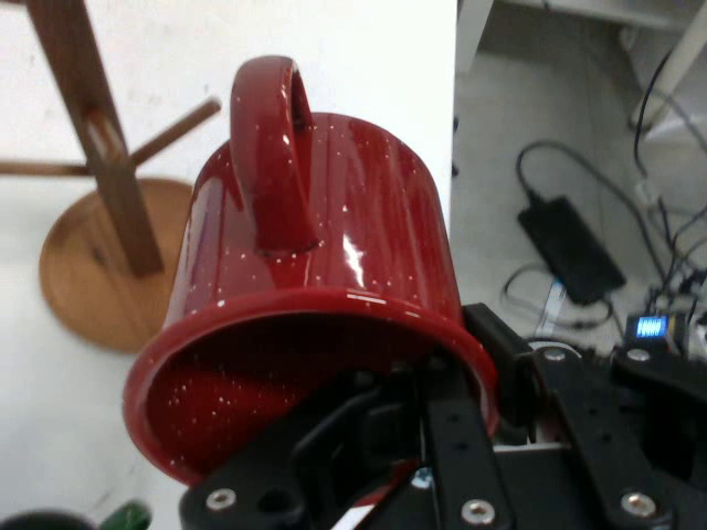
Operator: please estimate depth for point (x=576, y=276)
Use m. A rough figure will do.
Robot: 1.23
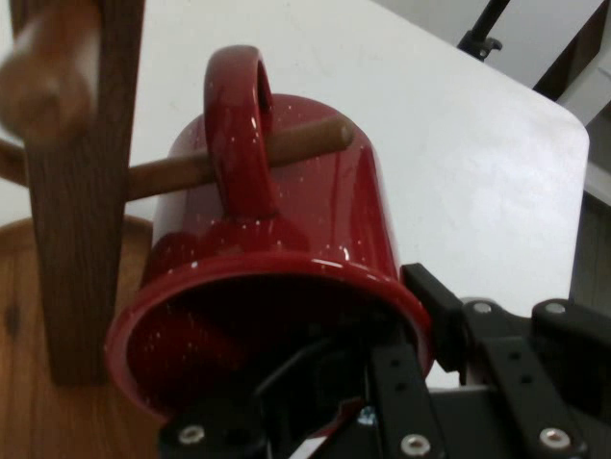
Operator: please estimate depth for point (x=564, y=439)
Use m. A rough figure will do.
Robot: 0.10
